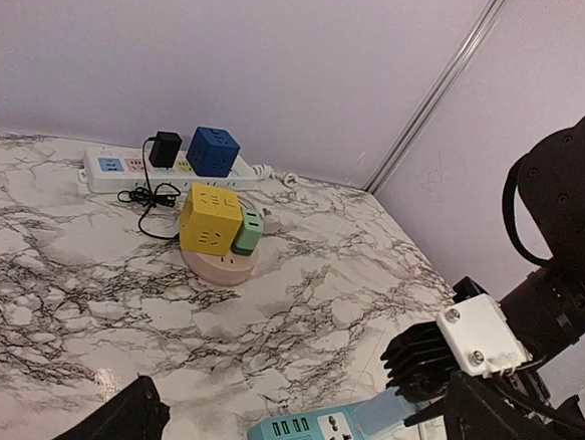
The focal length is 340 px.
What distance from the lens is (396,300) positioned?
1.896 ft

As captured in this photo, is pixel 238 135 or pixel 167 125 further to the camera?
pixel 238 135

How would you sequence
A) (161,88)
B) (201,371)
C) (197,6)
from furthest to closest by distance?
1. (161,88)
2. (197,6)
3. (201,371)

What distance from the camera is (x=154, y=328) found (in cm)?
31.5

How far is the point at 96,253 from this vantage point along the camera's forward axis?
345 mm

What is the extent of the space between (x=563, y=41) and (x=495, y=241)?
0.535 m

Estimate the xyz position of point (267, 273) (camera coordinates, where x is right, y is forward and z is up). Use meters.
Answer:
(-0.035, 0.471, -0.075)

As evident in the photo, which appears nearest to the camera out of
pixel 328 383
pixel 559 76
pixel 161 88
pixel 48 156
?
pixel 328 383

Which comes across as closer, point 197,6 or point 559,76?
point 197,6

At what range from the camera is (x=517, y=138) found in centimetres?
67.2

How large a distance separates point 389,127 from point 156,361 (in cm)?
79.0

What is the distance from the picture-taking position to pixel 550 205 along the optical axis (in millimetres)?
128

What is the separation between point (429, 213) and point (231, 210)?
635 mm

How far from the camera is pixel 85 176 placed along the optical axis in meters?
0.425

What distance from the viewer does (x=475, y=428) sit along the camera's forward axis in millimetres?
71

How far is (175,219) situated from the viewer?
46.1cm

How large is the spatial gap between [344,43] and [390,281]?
0.487m

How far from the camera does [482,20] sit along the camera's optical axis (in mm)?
707

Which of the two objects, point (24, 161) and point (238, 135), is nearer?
point (24, 161)

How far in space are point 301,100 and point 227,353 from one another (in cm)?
52.9

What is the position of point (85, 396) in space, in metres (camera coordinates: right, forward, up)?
(-0.176, 0.224, -0.148)

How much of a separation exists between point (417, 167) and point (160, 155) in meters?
0.686

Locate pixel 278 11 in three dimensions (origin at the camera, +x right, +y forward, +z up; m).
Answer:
(-0.027, 0.525, 0.370)
